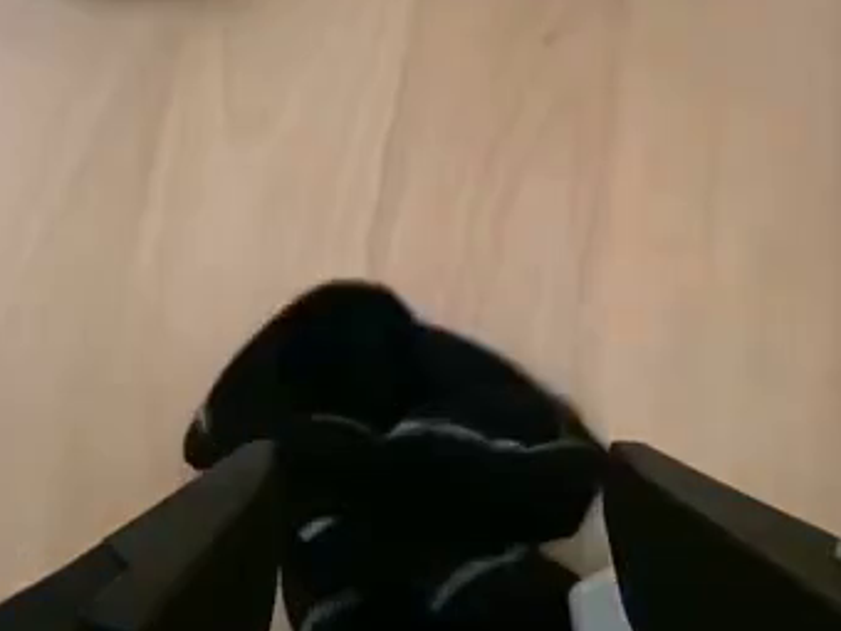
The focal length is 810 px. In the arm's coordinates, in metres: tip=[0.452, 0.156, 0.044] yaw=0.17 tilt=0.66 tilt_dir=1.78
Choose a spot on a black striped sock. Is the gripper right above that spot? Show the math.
Black striped sock: pixel (409, 503)
Spot straight below the gripper: (442, 518)
Gap right in the image: about -0.006 m
Gap up in the image: about 0.002 m
Image right, in the arm's axes = (cos(yaw), sin(yaw)) = (cos(0.17), sin(0.17)) = (0.986, 0.169)
Image up, in the arm's axes = (-sin(yaw), cos(yaw)) = (-0.169, 0.986)
Move = gap right * image right + gap up * image up = -0.006 * (0.986, 0.169) + 0.002 * (-0.169, 0.986) = (-0.006, 0.001) m
Goal = tip + move = (0.452, 0.156) + (-0.006, 0.001) = (0.446, 0.157) m
Length of the move = sqrt((-0.006)^2 + 0.001^2) = 0.006 m
Lined up (within 0.02 m)? 0.006 < 0.02, so yes
